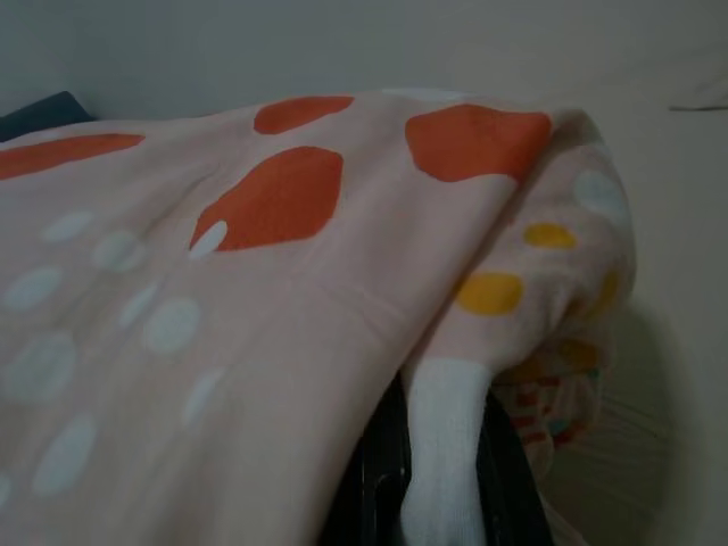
What's the distance from my viewpoint to the spot at pixel x=222, y=352 (mm)?
Answer:
approximately 88 mm
Please determine whether the cover @ x=444, y=456 is closer to the camera than the spot at pixel x=148, y=303.
Answer:
yes
Which one is farther, camera-wise: the spot at pixel x=234, y=158 or the spot at pixel x=250, y=185?
Answer:
the spot at pixel x=234, y=158
Is the spot at pixel x=97, y=296 farther from the camera than the spot at pixel x=658, y=350?
Answer:
no
Compute the norm of the vector from the cover @ x=444, y=456 to the spot at pixel x=658, y=350. [mm]
Answer:
approximately 255 mm
Compute the norm of the vector from the spot at pixel x=272, y=362 to the spot at pixel x=222, y=352. [mm]
Answer:
approximately 13 mm
I'd like the distance from the camera to the spot at pixel x=272, y=362. [mm]
Answer:
approximately 80 mm
